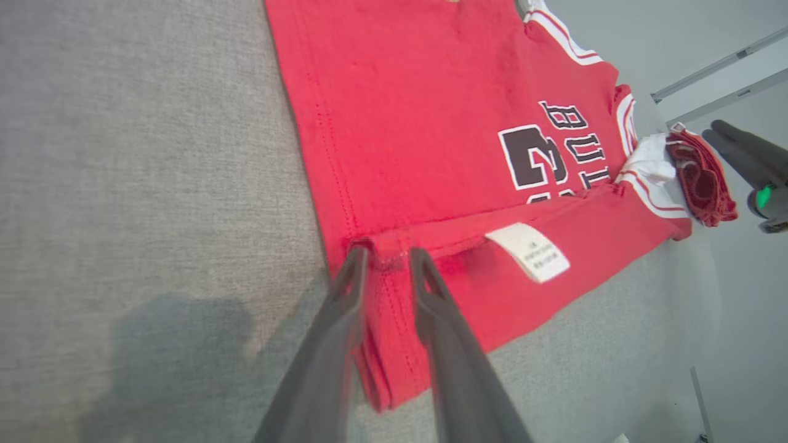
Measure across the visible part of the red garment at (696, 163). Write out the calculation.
Actual size ≈ 15.4 cm
Endpoints: (682, 125), (718, 223)
Size in pixels = √((718 - 682)² + (223 - 125)²) = 104 px
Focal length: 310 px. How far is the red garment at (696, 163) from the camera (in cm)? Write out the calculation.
Depth = focal length × actual size / size in pixels = 310 × 15.4 / 104 = 45.9 cm
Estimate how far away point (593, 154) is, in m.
0.281
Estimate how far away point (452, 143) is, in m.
0.188
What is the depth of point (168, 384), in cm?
10.0
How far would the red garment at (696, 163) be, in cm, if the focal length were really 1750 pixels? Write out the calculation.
Depth = focal length × actual size / size in pixels = 1750 × 15.4 / 104 = 259.1 cm
